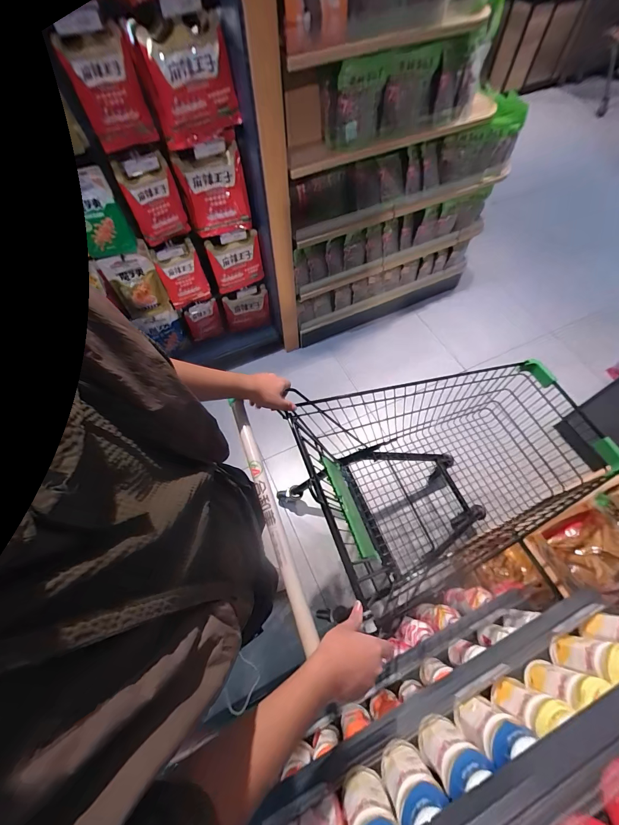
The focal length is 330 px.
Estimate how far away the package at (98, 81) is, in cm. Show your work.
Edges: (86, 34), (125, 150)
True span ≈ 37.5 cm
Span in pixels = √((125 - 86)² + (150 - 34)²) = 122 px
Depth = focal length · true span / span in pixels = 330 · 37.5 / 122 = 101.4 cm
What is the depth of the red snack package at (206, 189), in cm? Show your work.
Edges: (201, 144), (226, 233)
True span ≈ 37.4 cm
Span in pixels = √((226 - 201)² + (233 - 144)²) = 92 px
Depth = focal length · true span / span in pixels = 330 · 37.4 / 92 = 134.2 cm
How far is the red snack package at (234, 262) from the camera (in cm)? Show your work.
Edges: (230, 233), (247, 287)
True span ≈ 26.4 cm
Span in pixels = √((247 - 230)² + (287 - 233)²) = 57 px
Depth = focal length · true span / span in pixels = 330 · 26.4 / 57 = 152.8 cm
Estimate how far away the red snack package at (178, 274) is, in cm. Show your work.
Edges: (169, 243), (193, 304)
True span ≈ 29.7 cm
Span in pixels = √((193 - 169)² + (304 - 243)²) = 66 px
Depth = focal length · true span / span in pixels = 330 · 29.7 / 66 = 148.5 cm
